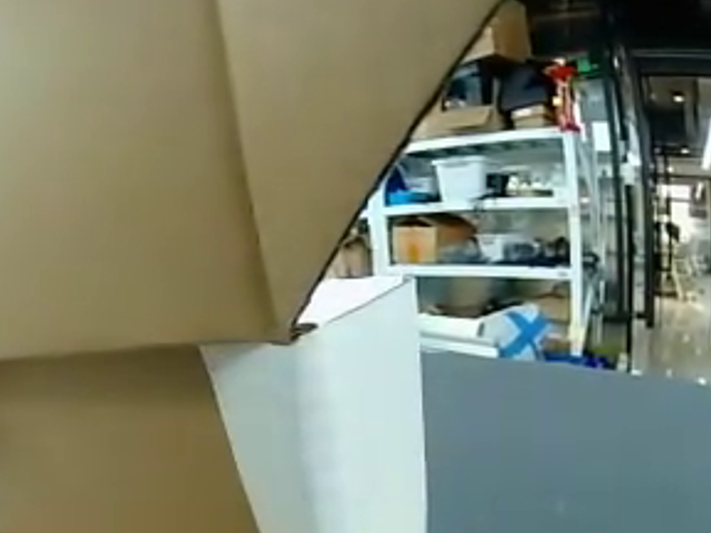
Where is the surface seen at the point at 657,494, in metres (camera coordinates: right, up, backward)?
(0.179, -0.120, -0.244)

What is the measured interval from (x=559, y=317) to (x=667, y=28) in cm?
282.4

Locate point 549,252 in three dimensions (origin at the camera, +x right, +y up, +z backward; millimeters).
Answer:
(1037, 116, -2699)

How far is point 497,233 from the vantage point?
113.55 inches

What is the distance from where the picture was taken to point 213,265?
0.066m

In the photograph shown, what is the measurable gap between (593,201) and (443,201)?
821mm

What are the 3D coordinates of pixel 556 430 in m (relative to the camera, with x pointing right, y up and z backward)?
(0.153, -0.117, -0.357)

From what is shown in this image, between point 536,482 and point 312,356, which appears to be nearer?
point 312,356

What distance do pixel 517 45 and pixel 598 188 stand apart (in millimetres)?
880

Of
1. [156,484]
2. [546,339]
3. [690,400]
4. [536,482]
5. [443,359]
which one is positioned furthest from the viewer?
[546,339]

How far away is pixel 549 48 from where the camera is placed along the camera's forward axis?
12.234 ft

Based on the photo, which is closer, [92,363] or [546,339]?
[92,363]

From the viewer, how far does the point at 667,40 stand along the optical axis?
351.7 centimetres

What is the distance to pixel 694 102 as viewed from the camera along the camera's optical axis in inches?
216.02

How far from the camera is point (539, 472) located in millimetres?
291

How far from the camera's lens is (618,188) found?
88.41 inches

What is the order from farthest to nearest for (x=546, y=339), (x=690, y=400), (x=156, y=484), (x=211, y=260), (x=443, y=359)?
(x=546, y=339)
(x=443, y=359)
(x=690, y=400)
(x=156, y=484)
(x=211, y=260)

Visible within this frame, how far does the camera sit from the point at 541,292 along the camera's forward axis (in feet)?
9.265

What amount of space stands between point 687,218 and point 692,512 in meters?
6.675

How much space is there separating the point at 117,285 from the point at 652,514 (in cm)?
27.9

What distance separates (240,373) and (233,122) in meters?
0.036

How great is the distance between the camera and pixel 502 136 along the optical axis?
2.515 meters

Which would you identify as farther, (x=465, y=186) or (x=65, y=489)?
(x=465, y=186)
